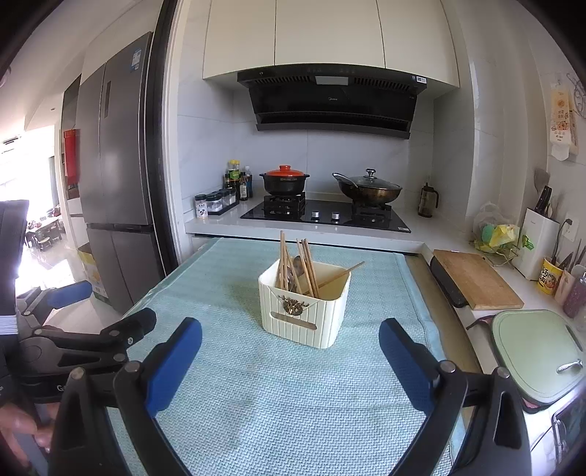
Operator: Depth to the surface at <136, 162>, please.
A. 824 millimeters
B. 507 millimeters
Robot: A
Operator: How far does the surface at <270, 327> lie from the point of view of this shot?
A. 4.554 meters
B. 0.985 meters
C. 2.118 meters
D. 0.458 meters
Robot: D
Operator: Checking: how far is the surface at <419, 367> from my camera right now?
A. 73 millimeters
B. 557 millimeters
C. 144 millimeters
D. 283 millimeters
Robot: A
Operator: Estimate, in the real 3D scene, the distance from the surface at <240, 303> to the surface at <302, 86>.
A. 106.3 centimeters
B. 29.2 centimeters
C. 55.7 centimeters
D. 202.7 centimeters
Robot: A
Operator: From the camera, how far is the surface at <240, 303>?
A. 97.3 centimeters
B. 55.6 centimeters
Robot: B
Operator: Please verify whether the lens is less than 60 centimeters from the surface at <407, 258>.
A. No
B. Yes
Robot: A
